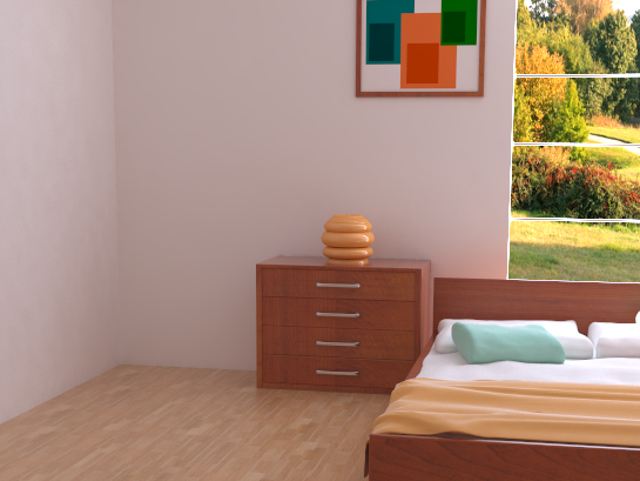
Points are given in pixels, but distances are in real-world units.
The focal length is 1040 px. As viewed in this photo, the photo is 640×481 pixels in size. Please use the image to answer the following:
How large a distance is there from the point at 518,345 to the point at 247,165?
6.29ft

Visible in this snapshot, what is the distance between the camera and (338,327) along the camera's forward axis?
505 centimetres

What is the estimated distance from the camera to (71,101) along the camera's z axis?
5113 millimetres

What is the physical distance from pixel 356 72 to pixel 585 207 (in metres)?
2.56

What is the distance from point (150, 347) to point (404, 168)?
5.56 ft

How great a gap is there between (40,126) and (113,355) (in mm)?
1416

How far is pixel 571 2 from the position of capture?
280 inches

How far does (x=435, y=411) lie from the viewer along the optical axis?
11.1 feet

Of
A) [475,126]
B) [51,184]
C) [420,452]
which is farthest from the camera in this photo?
[475,126]

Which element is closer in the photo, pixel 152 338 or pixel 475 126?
pixel 475 126

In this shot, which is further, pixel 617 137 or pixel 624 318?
pixel 617 137

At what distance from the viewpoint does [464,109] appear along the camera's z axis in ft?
17.2

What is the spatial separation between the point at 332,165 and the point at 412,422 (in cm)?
236

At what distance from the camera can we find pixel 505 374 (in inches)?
158

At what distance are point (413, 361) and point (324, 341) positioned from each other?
448mm

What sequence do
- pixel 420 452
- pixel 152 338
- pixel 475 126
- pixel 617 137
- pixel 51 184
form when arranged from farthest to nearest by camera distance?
pixel 617 137 → pixel 152 338 → pixel 475 126 → pixel 51 184 → pixel 420 452

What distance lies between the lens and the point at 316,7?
5358 mm

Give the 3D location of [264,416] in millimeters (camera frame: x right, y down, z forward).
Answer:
(-245, 781, 4583)

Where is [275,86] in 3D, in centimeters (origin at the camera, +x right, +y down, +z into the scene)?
(-23, -79, 543)

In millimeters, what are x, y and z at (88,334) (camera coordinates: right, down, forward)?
(-1180, 481, 5322)

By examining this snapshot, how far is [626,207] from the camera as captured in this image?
281 inches

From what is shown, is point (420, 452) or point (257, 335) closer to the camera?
point (420, 452)

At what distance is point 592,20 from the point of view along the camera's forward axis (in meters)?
7.09
